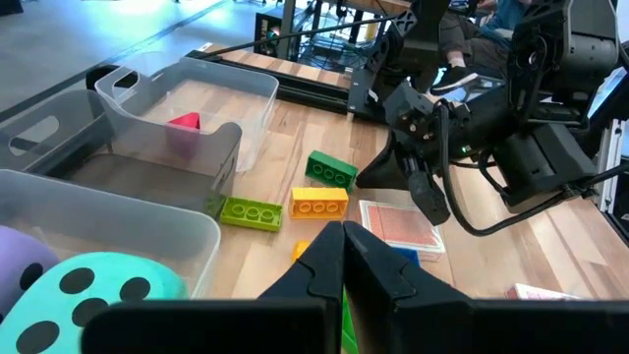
Query: is point (x=402, y=58) closer than 29 in to the camera
Result: yep
Query: What distance separates point (x=463, y=286) from the camera?
Result: 13.3 in
Query: Between point (x=497, y=253) and point (x=51, y=318), which is further from where the shot was taken?
Result: point (x=497, y=253)
Query: What's the distance from my viewpoint to point (x=590, y=28)?
Result: 10.0 in
Query: Which one is farther, camera-wise: point (x=291, y=236) or point (x=92, y=27)?
Result: point (x=92, y=27)
Query: Between point (x=497, y=253) and point (x=463, y=286), how far is it?
Result: 3.3 in
